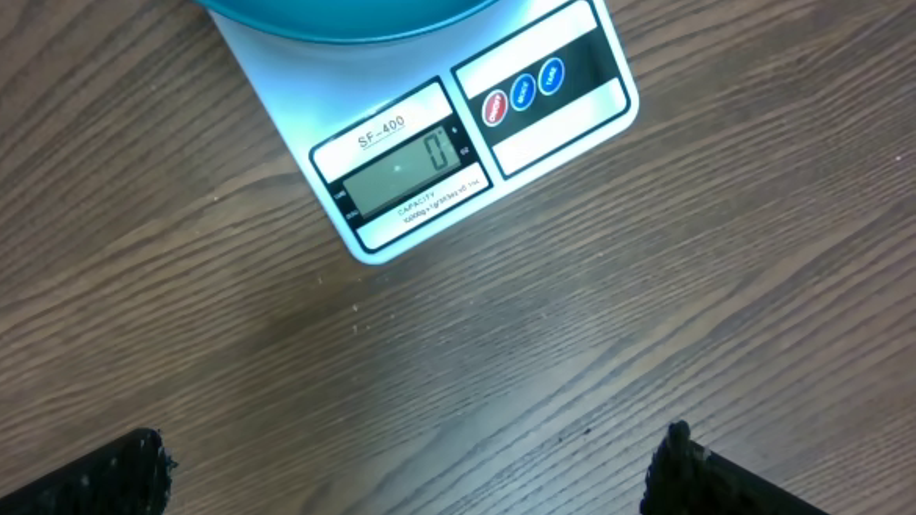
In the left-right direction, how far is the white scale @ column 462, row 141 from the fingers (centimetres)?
Right 2.1 cm.

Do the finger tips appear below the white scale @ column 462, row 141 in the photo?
Yes.

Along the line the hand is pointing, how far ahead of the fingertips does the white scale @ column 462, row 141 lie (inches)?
6.5 in.

